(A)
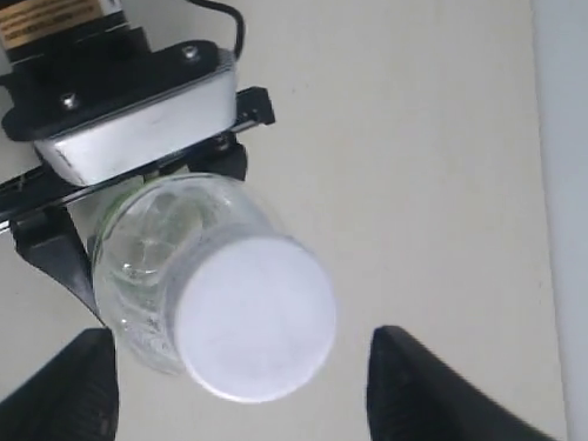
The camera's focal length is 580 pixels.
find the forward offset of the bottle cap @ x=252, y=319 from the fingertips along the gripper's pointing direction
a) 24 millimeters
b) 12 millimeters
b) 12 millimeters
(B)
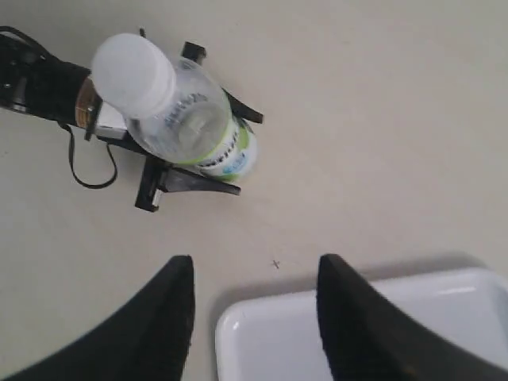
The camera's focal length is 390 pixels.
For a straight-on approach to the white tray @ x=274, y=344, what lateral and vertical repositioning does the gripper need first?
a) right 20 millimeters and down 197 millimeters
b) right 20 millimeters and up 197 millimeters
a) right 20 millimeters and down 197 millimeters
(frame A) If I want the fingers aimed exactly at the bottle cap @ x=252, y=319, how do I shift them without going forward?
right 2 millimeters and up 6 millimeters
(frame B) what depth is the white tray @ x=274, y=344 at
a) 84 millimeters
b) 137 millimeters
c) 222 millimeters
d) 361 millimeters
d) 361 millimeters
